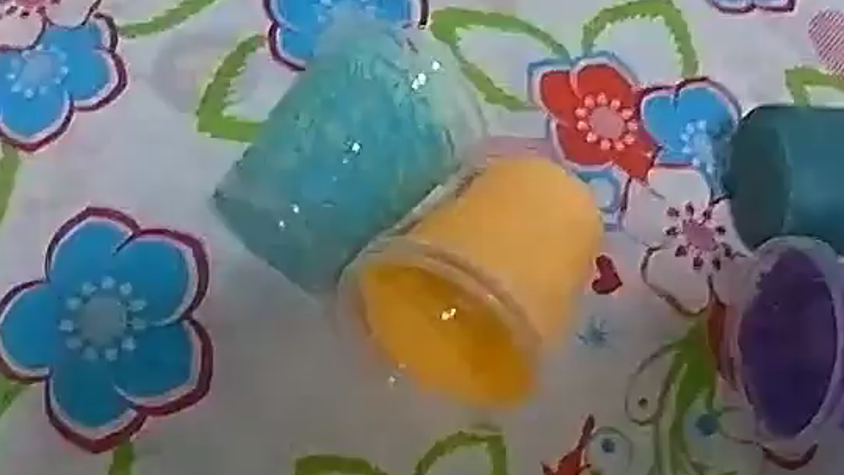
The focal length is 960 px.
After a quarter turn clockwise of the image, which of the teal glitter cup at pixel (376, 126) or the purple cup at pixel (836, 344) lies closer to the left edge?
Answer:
the purple cup
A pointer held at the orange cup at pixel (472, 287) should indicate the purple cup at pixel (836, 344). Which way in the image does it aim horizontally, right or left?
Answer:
right
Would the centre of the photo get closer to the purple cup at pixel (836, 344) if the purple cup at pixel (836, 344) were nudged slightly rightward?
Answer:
no
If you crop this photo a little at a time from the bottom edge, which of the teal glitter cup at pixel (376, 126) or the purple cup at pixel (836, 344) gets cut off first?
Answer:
the purple cup
